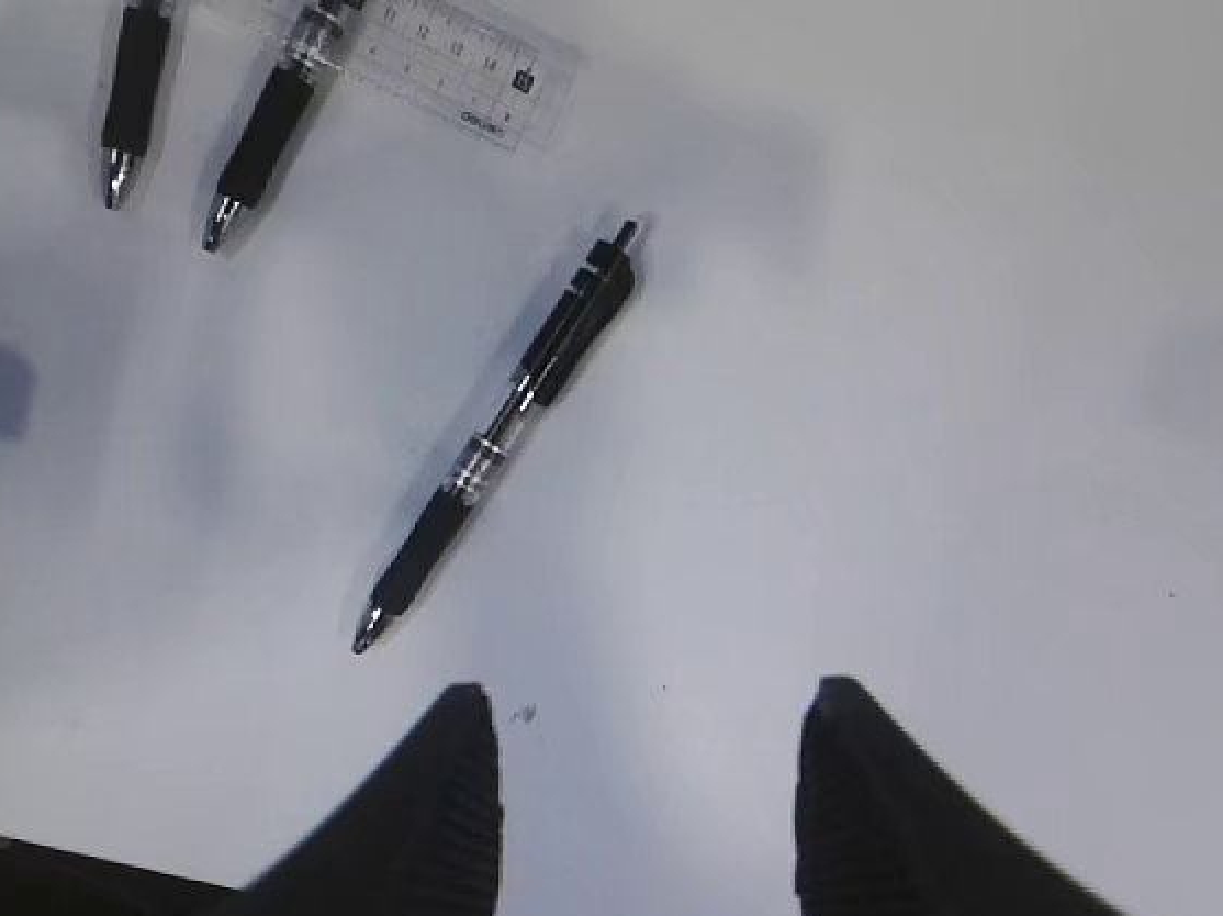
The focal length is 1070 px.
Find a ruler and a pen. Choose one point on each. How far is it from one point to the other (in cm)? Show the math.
Ruler: at (459, 60), depth ≈ 30.0 cm
Pen: at (600, 286), depth ≈ 30.3 cm
Difference in the image plane ≈ 7.3 cm
Depth difference = 30.3 − 30.0 = 0.3 cm
Distance = √(difference in the image plane² + depth difference²) = √(7.3² + 0.3²) = 7.3 cm
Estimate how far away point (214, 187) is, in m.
0.308
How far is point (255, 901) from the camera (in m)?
0.076
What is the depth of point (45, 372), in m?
0.313
